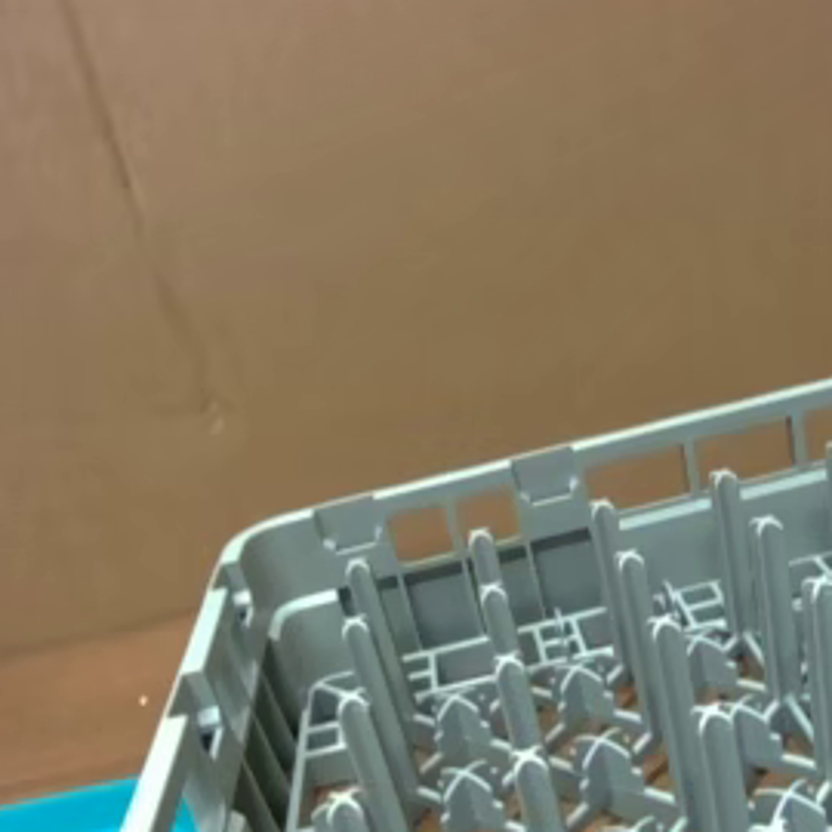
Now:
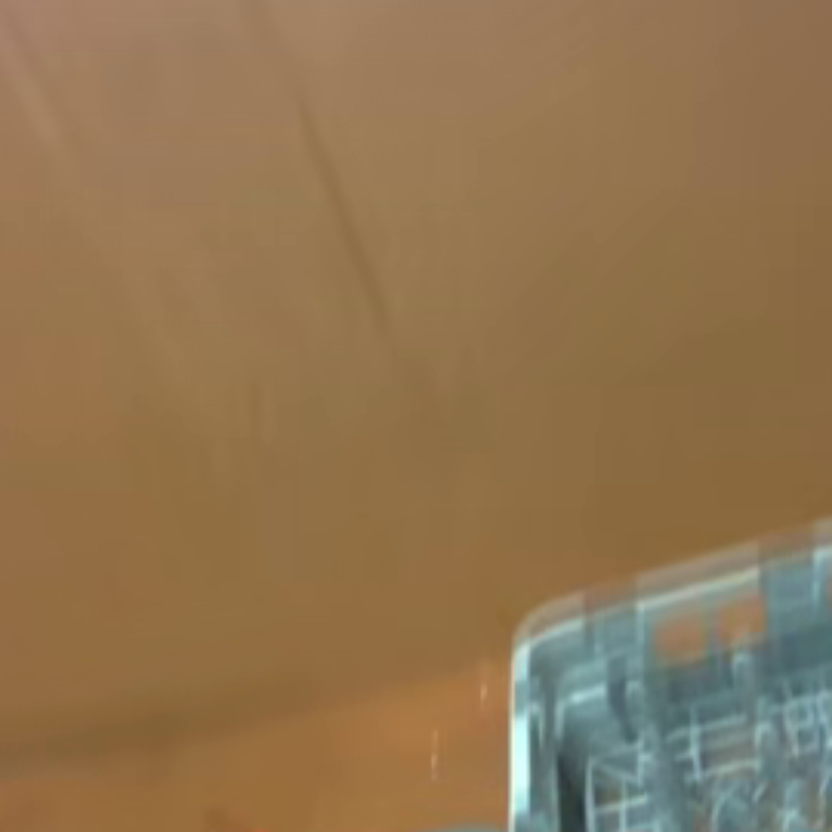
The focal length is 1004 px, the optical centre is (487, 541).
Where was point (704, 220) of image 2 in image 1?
[479, 110]
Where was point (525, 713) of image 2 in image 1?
[222, 591]
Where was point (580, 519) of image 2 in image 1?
[337, 446]
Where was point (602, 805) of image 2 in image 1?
[318, 724]
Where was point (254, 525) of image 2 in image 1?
out of view
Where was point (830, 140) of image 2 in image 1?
[610, 37]
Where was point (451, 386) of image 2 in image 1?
[198, 275]
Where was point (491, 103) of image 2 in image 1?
out of view
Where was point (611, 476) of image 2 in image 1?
[373, 397]
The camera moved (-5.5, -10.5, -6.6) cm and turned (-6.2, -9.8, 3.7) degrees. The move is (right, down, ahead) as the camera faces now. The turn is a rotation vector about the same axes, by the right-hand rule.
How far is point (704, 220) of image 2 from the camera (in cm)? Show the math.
In image 1: (479, 110)
Lens distortion: small
With the camera's turn undone = (479, 110) rotated by (6.2, 9.8, -3.7) degrees = (623, -36)
Disparity in y = -36 - 220 = -256 px
Pixels from centre = -36 - 541 = -577 px
Depth = (focal length × move down - pixels from centre × move ahead) / disparity = (1004 × (-10.5) - (-577) × (-6.6)) / (-256) = (-10542 - 3808.2) / (-256) = -14350.2 / (-256) = 56.1 cm
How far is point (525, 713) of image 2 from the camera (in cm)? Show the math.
In image 1: (222, 591)
Lens distortion: small
With the camera's turn undone = (222, 591) rotated by (6.2, 9.8, -3.7) degrees = (400, 493)
Disparity in y = 493 - 713 = -220 px
Pixels from centre = 493 - 541 = -48 px
Depth = (focal length × move down - pixels from centre × move ahead) / disparity = (1004 × (-10.5) - (-48) × (-6.6)) / (-220) = (-10542 - 316.8) / (-220) = -10858.8 / (-220) = 49.4 cm
